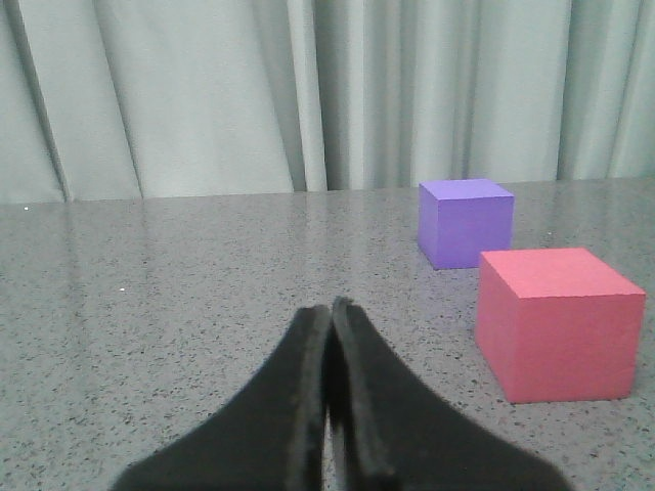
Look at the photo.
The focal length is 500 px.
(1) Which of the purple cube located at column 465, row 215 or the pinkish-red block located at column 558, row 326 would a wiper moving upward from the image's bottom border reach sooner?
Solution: the pinkish-red block
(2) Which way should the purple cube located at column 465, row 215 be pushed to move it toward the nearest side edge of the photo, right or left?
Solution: right
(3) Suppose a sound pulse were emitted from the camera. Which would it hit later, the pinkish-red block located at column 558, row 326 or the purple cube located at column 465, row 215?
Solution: the purple cube
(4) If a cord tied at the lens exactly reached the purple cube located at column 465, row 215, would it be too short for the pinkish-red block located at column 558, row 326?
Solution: no
